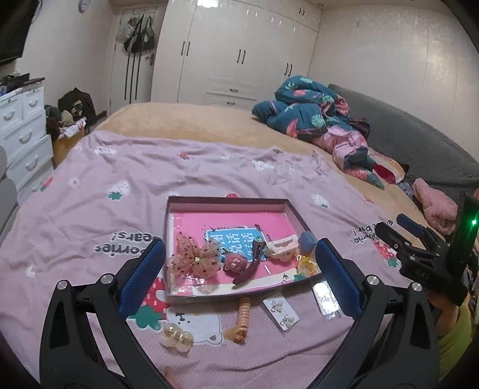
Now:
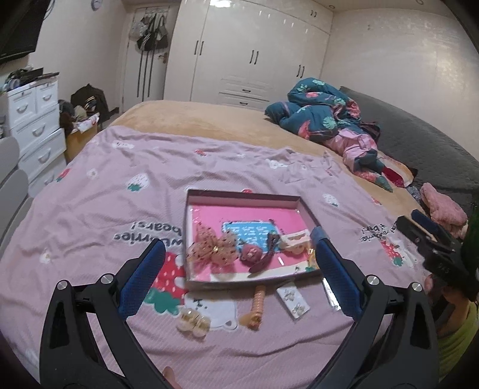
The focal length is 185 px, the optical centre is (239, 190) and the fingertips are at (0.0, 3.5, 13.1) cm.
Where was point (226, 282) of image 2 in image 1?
[208, 295]
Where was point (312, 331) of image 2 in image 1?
[302, 342]
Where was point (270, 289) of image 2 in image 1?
[256, 300]
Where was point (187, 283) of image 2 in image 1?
[168, 297]
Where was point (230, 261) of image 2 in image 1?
[213, 272]
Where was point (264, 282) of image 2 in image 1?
[249, 294]
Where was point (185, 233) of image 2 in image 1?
[166, 243]
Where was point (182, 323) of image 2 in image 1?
[164, 339]
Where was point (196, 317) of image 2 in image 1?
[178, 333]
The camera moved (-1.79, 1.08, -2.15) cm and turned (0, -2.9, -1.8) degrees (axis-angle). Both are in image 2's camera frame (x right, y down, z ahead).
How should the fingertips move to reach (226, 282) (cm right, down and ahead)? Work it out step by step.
Same point in image 1: (208, 295)
Lens distortion: too large to triangulate
Depth ≈ 24.5 cm
Right of the camera ≈ -1.9 cm
Down from the camera ≈ 13.4 cm
From the fingertips = (right, down, depth) - fingertips = (-1.9, 13.4, 24.5) - (0.0, 3.5, 13.1) = (-1.9, 9.9, 11.4) cm
If I closed now, would that point be between the fingertips? no
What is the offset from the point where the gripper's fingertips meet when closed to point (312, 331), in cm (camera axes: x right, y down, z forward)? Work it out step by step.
Same point in image 1: (302, 342)
Lens distortion: too large to triangulate
Depth ≈ 21.6 cm
Right of the camera ≈ 11.8 cm
Down from the camera ≈ 22.8 cm
From the fingertips = (right, down, depth) - fingertips = (11.8, 22.8, 21.6) - (0.0, 3.5, 13.1) = (11.8, 19.3, 8.5) cm
If I closed now, would that point be between the fingertips? no
